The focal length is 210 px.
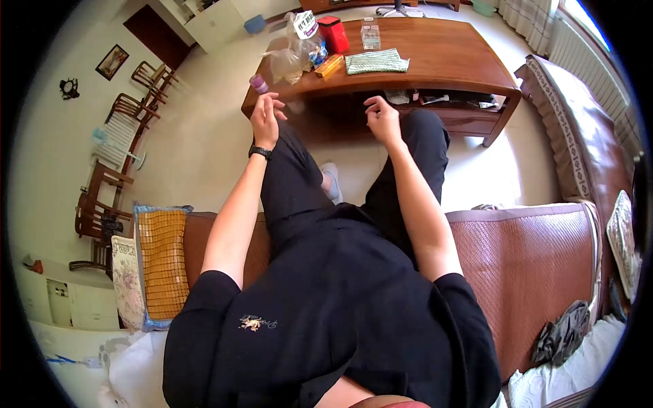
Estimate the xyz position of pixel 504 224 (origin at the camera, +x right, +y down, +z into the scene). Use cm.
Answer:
(57.8, 6.3, 50.1)

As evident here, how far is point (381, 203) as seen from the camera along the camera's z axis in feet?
1.73

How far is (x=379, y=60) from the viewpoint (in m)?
0.67

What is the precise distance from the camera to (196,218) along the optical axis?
0.88 metres

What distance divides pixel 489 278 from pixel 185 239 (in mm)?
1187

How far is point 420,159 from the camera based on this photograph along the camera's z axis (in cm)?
45.8

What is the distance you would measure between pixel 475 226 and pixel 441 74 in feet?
1.88

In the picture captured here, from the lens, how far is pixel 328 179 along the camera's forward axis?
0.95 metres

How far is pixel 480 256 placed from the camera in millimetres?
498

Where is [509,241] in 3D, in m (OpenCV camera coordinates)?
(0.582, 0.116, 0.472)

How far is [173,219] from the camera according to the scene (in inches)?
30.75

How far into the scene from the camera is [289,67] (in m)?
0.69

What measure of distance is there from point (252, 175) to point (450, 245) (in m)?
0.44

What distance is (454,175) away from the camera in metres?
0.97

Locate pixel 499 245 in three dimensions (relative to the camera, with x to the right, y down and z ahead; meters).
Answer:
(0.547, 0.128, 0.489)
